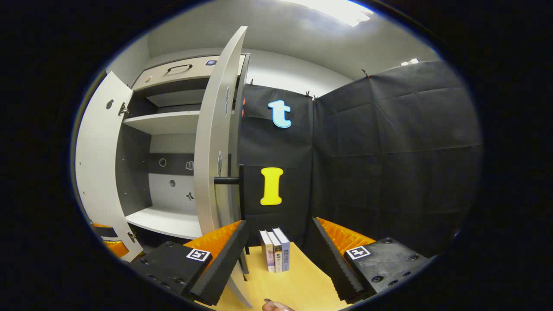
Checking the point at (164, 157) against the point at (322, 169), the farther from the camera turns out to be the point at (322, 169).
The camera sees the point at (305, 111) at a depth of one hundred seven centimetres.
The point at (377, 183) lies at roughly sixty-four centimetres from the camera.
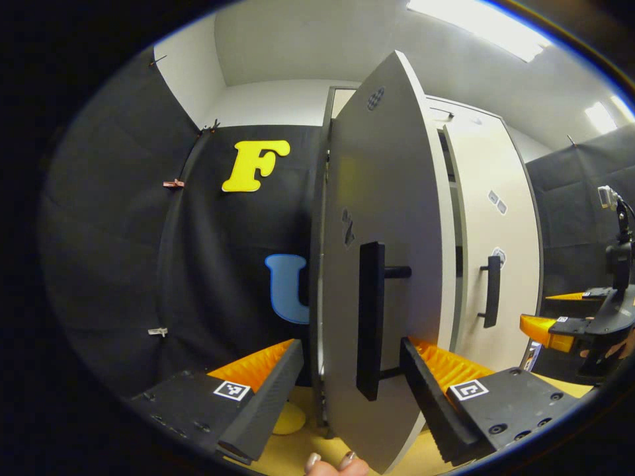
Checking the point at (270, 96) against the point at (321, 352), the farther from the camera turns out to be the point at (270, 96).
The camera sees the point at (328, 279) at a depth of thirty-two centimetres.
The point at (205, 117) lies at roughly one hundred nineteen centimetres from the camera.
